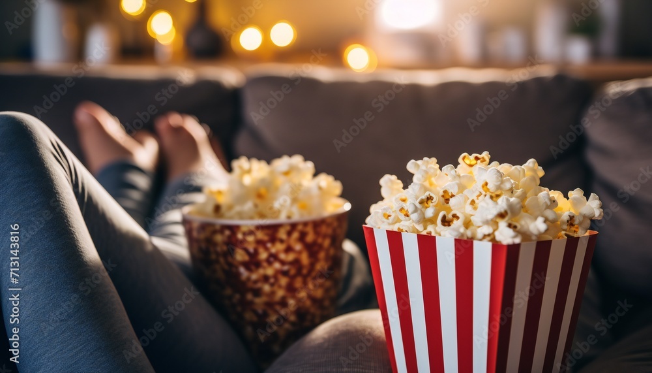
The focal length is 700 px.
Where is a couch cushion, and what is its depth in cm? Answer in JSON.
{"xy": [410, 122], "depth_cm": 124.1}
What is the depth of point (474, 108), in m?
1.230
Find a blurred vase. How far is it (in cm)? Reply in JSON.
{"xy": [102, 44], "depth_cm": 218.6}
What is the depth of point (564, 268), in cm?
66.7
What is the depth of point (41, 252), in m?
0.743
